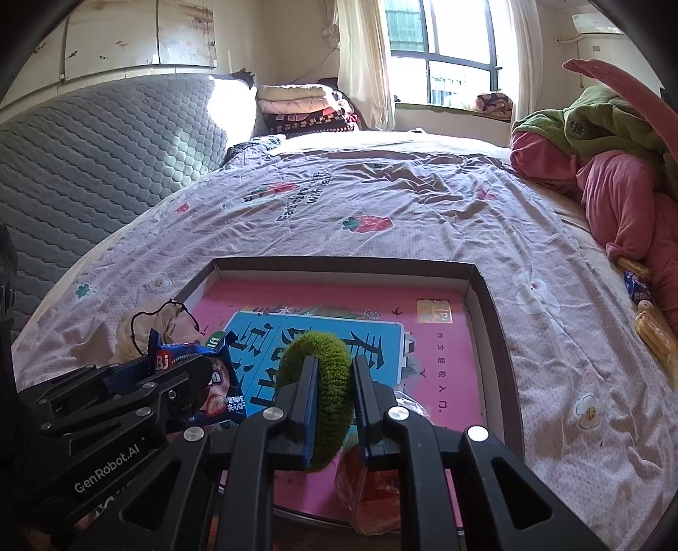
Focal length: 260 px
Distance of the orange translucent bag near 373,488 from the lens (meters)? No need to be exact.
The depth of the orange translucent bag near 373,488 is 0.08 meters.

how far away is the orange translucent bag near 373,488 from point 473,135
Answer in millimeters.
Point 473,135 and the orange translucent bag near 373,488 sit about 2954 millimeters from each other.

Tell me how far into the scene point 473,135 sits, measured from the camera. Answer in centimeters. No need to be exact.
Relative to the camera, point 473,135 sits at a depth of 203 centimeters.

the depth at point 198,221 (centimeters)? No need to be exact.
The estimated depth of point 198,221 from the camera is 45 centimeters.

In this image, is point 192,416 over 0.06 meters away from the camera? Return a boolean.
True

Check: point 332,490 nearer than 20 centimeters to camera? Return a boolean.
True

